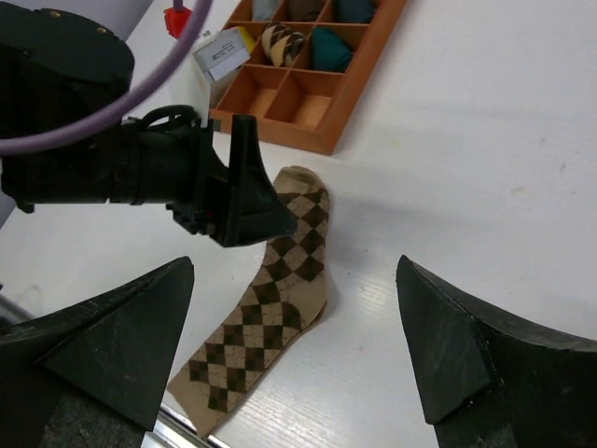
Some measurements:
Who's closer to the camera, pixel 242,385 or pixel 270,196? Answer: pixel 270,196
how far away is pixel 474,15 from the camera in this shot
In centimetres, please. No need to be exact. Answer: 47 cm
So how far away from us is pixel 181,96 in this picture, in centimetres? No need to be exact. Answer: 28 cm
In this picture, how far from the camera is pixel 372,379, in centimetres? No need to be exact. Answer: 34 cm
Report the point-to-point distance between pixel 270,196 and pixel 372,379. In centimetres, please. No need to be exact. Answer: 20 cm
